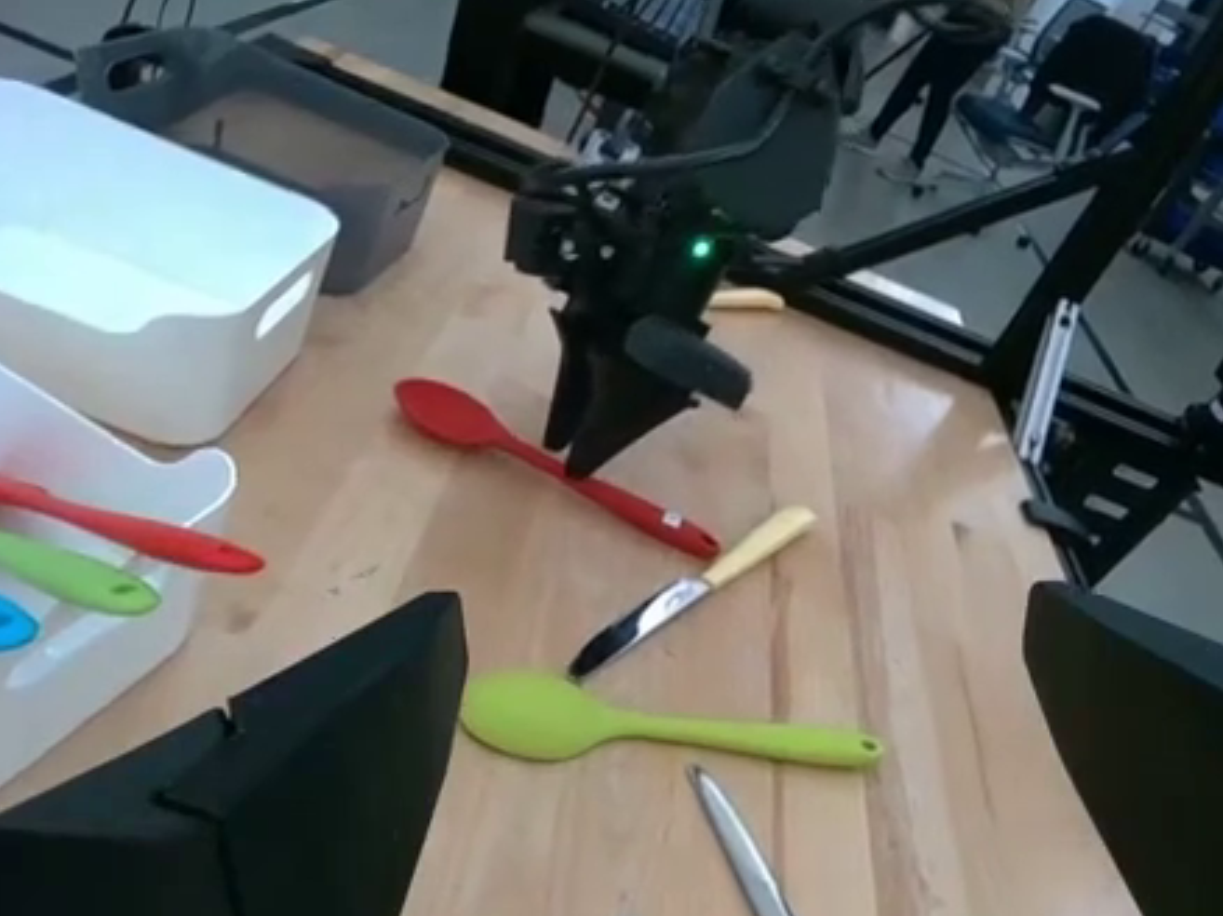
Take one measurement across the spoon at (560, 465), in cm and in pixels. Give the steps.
Real span ≈ 18.5 cm
Opposite edges: (395, 392), (704, 529)
Apparent span = √((704 - 395)² + (529 - 392)²) = 338 px
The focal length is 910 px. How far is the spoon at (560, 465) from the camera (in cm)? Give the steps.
Depth = focal length · real span / apparent span = 910 · 18.5 / 338 = 49.8 cm
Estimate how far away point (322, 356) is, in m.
0.52
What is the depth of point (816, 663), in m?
0.47
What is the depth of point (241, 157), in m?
0.64
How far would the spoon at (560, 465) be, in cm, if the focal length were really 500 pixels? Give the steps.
Depth = focal length · real span / apparent span = 500 · 18.5 / 338 = 27.4 cm
